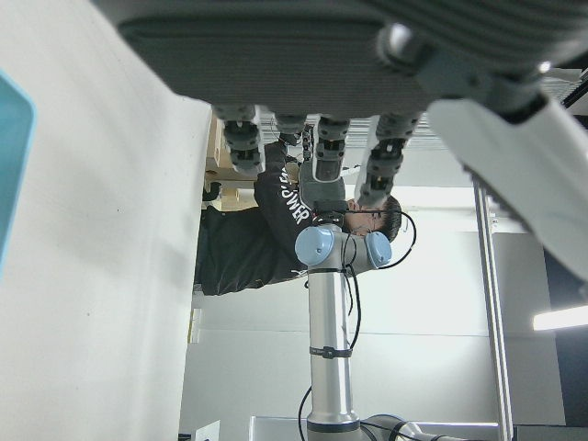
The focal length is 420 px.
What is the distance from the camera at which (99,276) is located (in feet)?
2.119

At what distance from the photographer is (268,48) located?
0.299 feet

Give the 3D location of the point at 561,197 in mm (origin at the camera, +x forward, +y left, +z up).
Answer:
(101, -63, 5)

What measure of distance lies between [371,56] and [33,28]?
525mm

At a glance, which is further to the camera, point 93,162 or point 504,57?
point 93,162

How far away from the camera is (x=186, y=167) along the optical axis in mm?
1135

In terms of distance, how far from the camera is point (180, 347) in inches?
44.05

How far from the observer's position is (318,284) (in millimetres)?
798

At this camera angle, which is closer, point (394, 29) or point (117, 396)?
point (394, 29)

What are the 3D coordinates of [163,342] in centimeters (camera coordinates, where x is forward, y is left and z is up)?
(96.9, 30.0, -28.2)

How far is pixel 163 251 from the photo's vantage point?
95.7cm

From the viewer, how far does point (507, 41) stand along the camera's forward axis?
2.79 inches

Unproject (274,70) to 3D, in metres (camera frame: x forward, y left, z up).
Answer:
(0.099, 0.005, 0.034)

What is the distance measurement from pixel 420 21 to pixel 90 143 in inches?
24.70

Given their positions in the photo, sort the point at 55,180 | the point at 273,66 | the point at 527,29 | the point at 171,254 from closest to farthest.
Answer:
the point at 527,29 < the point at 273,66 < the point at 55,180 < the point at 171,254

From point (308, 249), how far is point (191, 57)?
717 millimetres

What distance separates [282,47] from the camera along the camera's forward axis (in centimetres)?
9.1

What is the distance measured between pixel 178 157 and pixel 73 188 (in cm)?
50.4

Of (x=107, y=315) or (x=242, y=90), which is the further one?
(x=107, y=315)

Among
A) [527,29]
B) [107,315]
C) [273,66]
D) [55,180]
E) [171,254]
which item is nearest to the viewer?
[527,29]

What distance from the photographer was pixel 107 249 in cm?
66.9

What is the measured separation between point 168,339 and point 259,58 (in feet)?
3.300

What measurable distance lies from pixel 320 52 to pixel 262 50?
1.3cm
